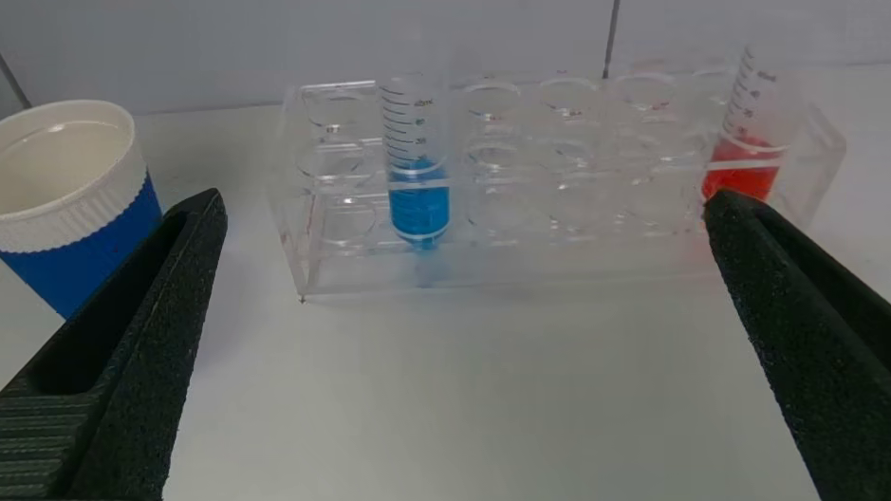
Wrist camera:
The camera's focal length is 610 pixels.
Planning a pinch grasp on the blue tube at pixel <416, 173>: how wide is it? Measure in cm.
2.4 centimetres
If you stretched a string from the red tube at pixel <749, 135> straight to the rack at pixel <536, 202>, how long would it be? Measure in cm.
10.6 centimetres
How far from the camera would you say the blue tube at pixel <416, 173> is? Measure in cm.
26.2 centimetres
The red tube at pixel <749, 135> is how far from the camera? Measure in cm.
25.6 centimetres
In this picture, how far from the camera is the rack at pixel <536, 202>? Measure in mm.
325 millimetres
